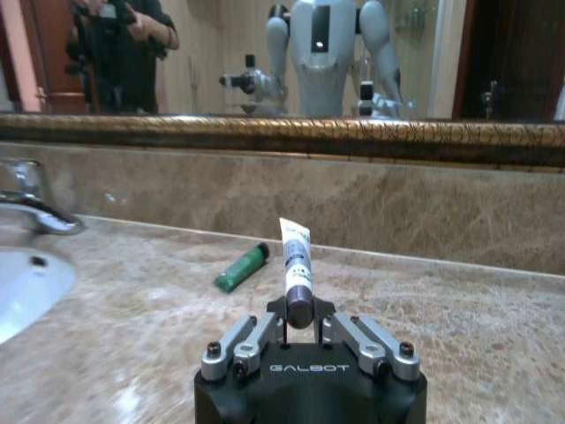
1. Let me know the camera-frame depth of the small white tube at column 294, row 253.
I'd say 9.8 inches.
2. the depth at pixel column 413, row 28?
It's about 90.0 inches away.
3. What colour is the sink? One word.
White
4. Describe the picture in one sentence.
A robot gripper holds a small white tube with a dark cap over a brown stone bathroom counter, with a green tube lying nearby, a sink and tap on the left, and a mirror reflecting the robot and a person.
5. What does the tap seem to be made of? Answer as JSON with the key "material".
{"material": "metal"}
